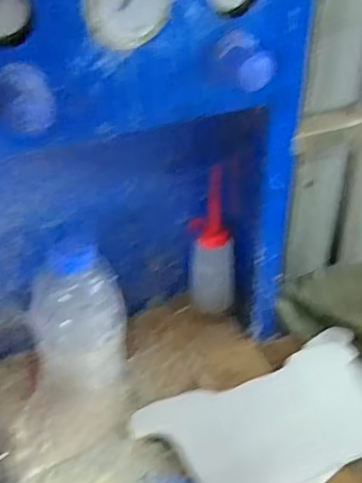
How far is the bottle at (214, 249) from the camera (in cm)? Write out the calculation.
Edge pixels: (215, 164), (215, 314)
True size ≈ 17.3 cm
Size in the image = 314 - 164 = 150 px
Focal length ≈ 570 px
Depth = focal length * true size / size in the image = 570 * 17.3 / 150 = 65.7 cm
